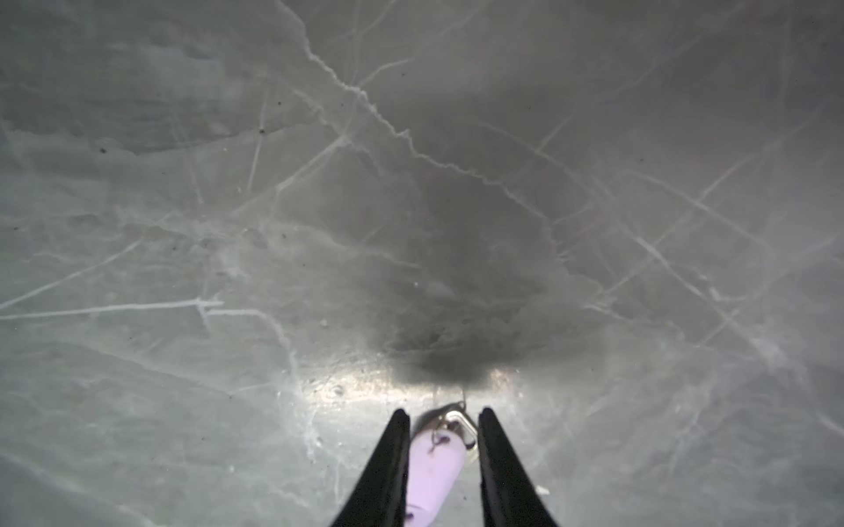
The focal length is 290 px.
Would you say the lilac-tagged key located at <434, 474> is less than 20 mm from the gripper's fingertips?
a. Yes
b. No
b
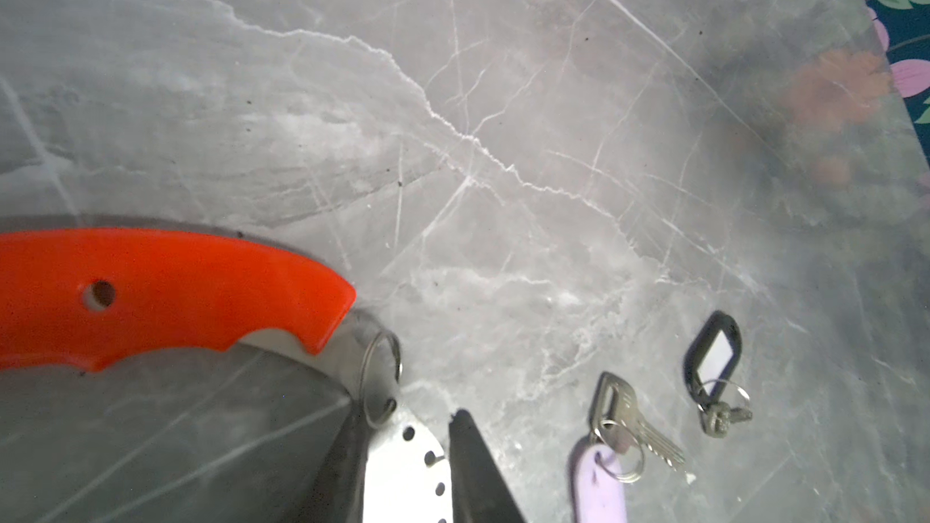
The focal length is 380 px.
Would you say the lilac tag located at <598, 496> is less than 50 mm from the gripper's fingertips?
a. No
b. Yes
a
